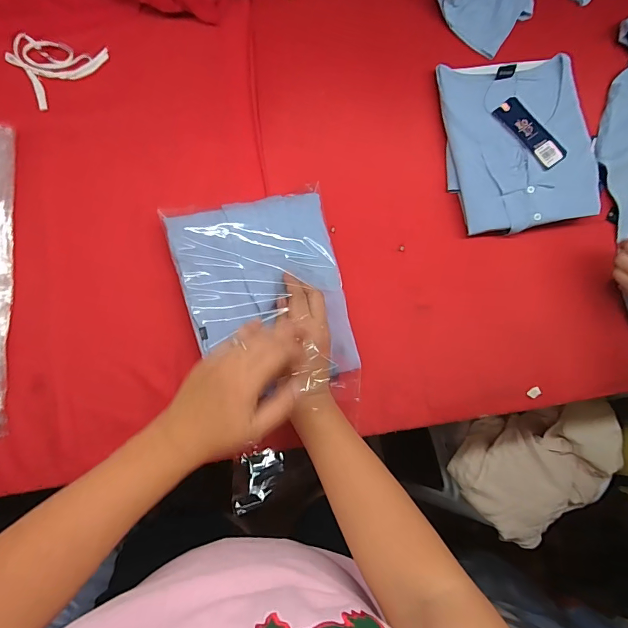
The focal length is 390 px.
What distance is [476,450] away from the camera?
29.72 inches

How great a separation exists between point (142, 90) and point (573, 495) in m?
0.997

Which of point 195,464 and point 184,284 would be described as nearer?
point 195,464

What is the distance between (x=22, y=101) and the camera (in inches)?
20.52

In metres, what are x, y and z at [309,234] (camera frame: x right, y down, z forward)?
(-0.006, -0.107, 0.522)

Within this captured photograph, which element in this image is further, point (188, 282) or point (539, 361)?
point (539, 361)

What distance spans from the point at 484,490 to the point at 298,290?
56.0cm

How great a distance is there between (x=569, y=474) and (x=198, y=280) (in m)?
0.758

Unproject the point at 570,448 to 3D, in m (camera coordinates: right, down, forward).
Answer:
(0.497, 0.260, 0.753)

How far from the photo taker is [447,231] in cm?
57.8

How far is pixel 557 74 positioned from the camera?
0.594 metres

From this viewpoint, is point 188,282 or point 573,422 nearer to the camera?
point 188,282

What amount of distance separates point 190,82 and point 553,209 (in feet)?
1.841

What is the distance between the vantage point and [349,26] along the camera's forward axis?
0.605 meters

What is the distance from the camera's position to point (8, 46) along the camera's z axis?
52.8 cm

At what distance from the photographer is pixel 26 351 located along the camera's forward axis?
18.98 inches

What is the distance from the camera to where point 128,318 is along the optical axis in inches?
20.27

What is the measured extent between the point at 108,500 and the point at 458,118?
0.645m

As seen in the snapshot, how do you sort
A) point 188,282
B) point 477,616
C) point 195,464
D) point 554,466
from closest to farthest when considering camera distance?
point 477,616 → point 195,464 → point 188,282 → point 554,466

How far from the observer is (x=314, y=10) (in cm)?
59.6

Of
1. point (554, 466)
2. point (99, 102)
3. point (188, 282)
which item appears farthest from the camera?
point (554, 466)

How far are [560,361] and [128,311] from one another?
2.048 feet

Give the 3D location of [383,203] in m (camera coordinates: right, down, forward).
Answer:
(0.106, -0.169, 0.594)
